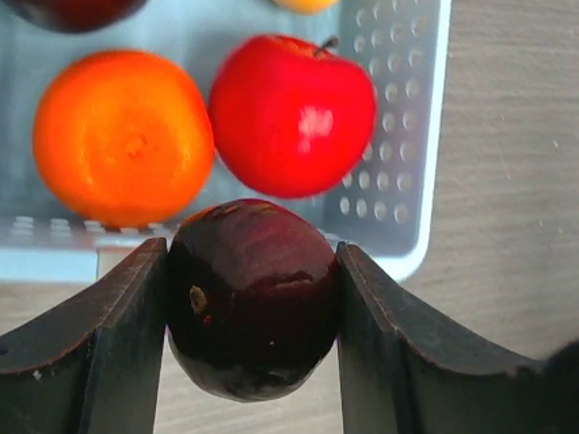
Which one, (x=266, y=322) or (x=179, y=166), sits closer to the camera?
(x=266, y=322)

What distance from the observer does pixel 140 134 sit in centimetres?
21.0

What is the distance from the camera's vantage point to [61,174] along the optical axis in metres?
0.204

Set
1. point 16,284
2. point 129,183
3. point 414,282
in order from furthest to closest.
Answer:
point 414,282 → point 16,284 → point 129,183

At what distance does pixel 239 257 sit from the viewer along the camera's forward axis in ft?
0.400

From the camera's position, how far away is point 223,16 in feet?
0.907

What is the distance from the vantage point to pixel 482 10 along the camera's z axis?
1.159 ft

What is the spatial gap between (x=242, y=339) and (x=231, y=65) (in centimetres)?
15.1

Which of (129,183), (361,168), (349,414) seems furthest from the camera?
(361,168)

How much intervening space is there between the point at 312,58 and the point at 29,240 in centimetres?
13.8

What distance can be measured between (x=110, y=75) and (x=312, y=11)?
4.44 inches

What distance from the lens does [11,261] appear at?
17.4 centimetres

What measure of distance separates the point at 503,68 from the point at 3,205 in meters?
0.320

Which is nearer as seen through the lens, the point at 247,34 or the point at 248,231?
the point at 248,231

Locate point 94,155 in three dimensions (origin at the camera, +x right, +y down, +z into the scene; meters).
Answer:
(-0.077, -0.024, 0.204)

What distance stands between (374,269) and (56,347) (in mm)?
71

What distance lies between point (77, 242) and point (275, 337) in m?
0.108

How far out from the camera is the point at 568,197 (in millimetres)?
402

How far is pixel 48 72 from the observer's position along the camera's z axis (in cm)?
24.3

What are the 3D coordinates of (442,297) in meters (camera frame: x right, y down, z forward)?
(0.101, 0.053, 0.361)

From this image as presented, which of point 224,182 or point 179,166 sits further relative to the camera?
point 224,182

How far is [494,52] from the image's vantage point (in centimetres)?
36.0

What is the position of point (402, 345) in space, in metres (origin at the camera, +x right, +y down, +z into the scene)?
(0.016, 0.019, 0.080)
